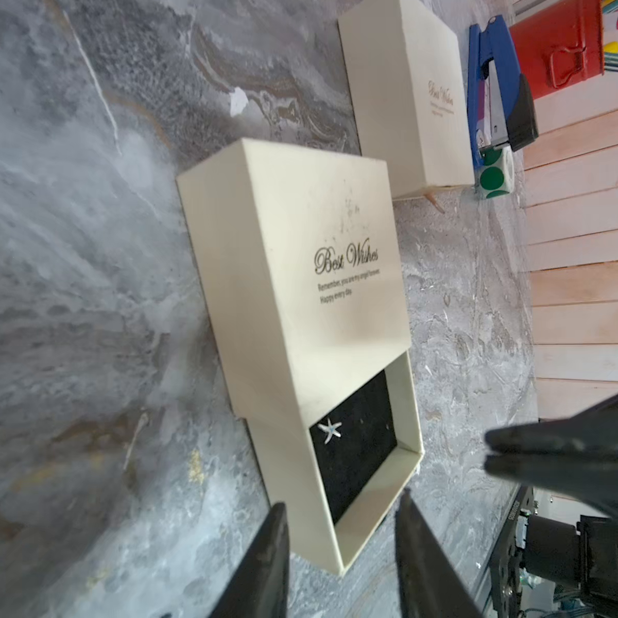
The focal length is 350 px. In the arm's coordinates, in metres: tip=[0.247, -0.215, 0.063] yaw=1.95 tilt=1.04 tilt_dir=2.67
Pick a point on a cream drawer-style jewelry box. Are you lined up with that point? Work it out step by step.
Cream drawer-style jewelry box: at (302, 256)
Where the gripper would land if lowered straight down: (237, 478)
Error right in the picture: about -0.008 m (measured in the arm's xy plane; from this camera angle, the point appears right of the landing spot)
Error up in the picture: about 0.068 m
Picture right, in the arm's axes = (cos(yaw), sin(yaw)) = (cos(1.95), sin(1.95)) = (-0.370, 0.929)
Picture up, in the arm's axes = (-sin(yaw), cos(yaw)) = (-0.929, -0.370)
Move = error right * picture right + error up * picture up = -0.008 * (-0.370, 0.929) + 0.068 * (-0.929, -0.370) = (-0.060, -0.033) m
Goal = tip + move = (0.247, -0.215) + (-0.060, -0.033) = (0.187, -0.248) m
Length of the move = sqrt((-0.060)^2 + (-0.033)^2) = 0.068 m
Lined up (within 0.02 m)? 0.068 >= 0.02, so no
